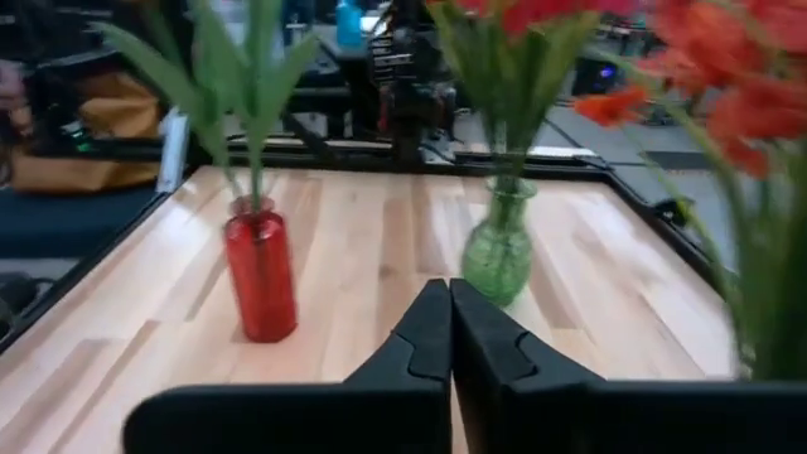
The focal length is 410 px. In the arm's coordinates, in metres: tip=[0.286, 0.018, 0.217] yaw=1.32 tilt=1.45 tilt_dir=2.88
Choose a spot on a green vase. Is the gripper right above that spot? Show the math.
Green vase: pixel (497, 254)
Where the gripper would land: below the image
Error right in the image ≈ 0.083 m
Error up in the image ≈ 0.257 m
Image right, in the arm's axes = (cos(yaw), sin(yaw)) = (cos(1.32), sin(1.32)) = (0.248, 0.969)
Image up, in the arm's axes = (-sin(yaw), cos(yaw)) = (-0.969, 0.248)
Move = error right × image right + error up × image up = 0.083 × (0.248, 0.969) + 0.257 × (-0.969, 0.248) = (-0.228, 0.144) m
Goal = tip + move = (0.286, 0.018) + (-0.228, 0.144) = (0.058, 0.162) m
Distance to move = √((-0.228)² + 0.144²) = 0.270 m
Lined up (within 0.02 m)? 0.270 ≥ 0.02, so no
